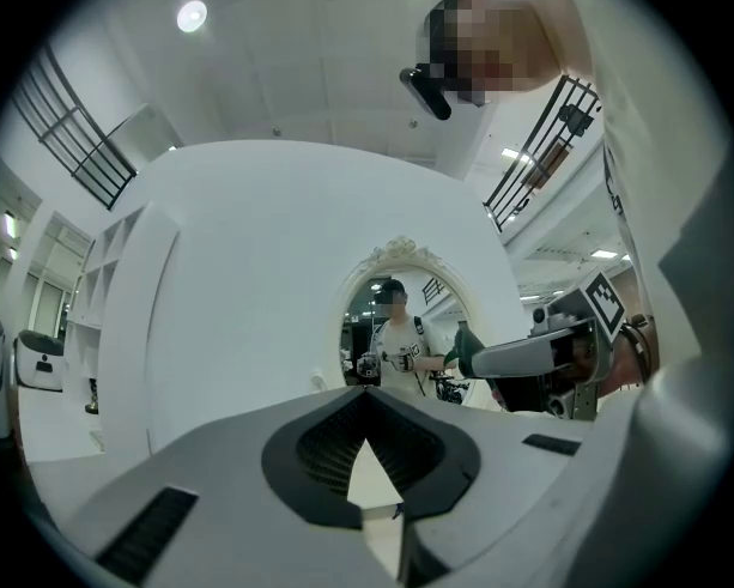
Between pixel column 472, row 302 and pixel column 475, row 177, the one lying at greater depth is pixel column 475, row 177.
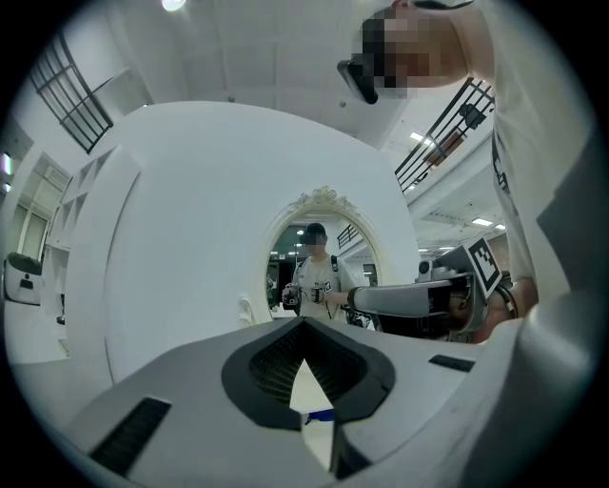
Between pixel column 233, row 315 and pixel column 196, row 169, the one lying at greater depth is pixel column 196, row 169.
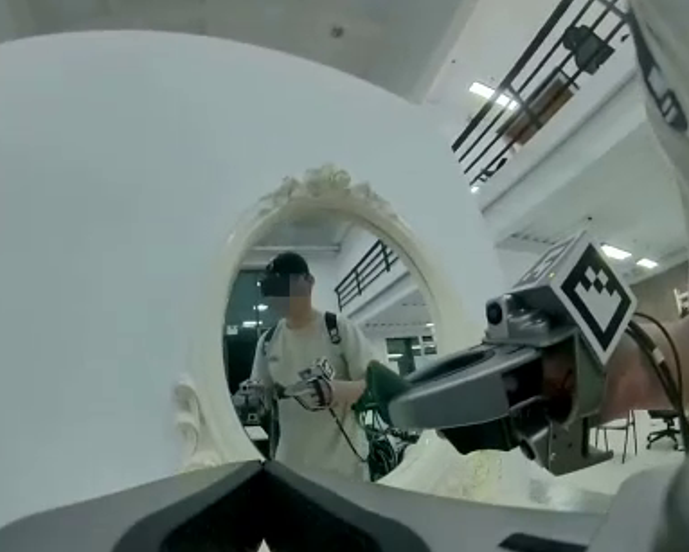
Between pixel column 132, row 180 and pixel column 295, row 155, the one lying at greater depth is pixel column 295, row 155.
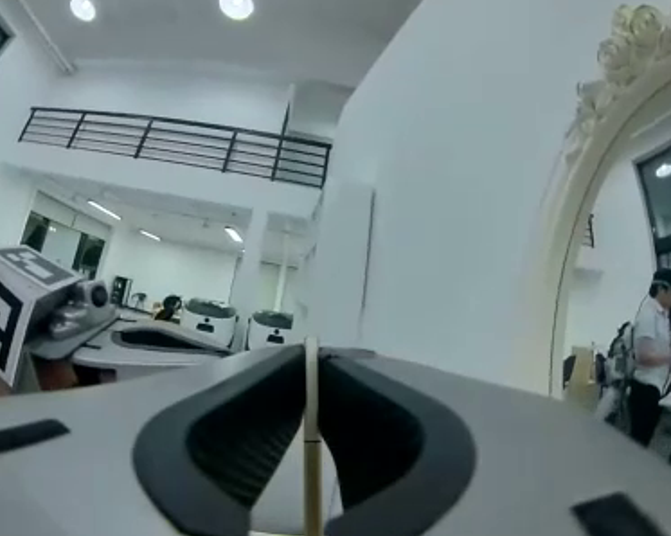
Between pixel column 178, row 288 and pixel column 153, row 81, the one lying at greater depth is pixel column 178, row 288.
